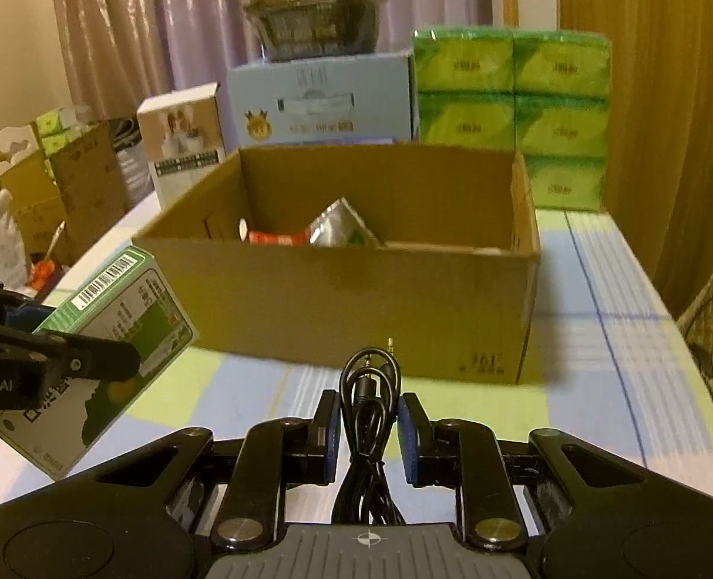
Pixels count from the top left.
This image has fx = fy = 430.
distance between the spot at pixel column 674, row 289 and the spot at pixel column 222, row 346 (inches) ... 39.6
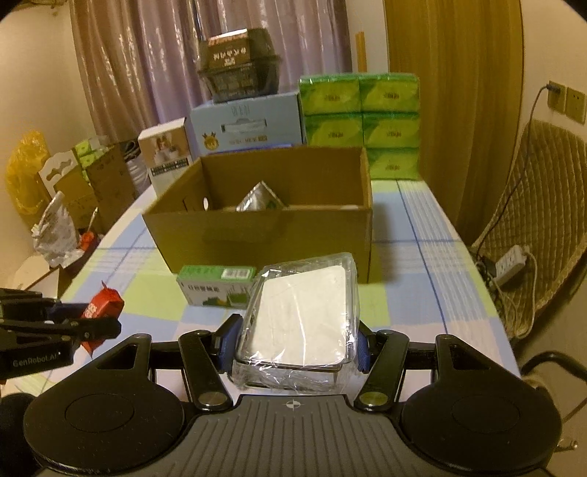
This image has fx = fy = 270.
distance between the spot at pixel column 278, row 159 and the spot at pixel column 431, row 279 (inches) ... 13.6
